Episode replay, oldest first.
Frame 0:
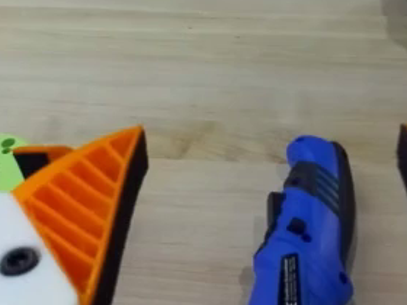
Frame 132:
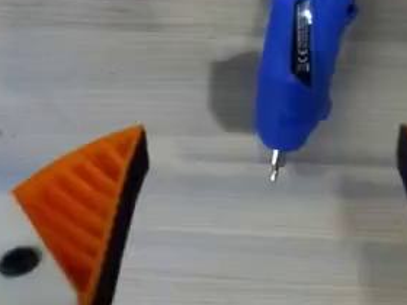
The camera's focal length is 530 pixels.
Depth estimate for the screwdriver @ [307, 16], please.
300 millimetres
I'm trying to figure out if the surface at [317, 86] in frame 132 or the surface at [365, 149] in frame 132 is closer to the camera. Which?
The surface at [317, 86] in frame 132
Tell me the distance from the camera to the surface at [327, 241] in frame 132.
389 millimetres
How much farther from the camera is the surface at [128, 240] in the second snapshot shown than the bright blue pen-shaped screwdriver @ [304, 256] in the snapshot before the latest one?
123 millimetres
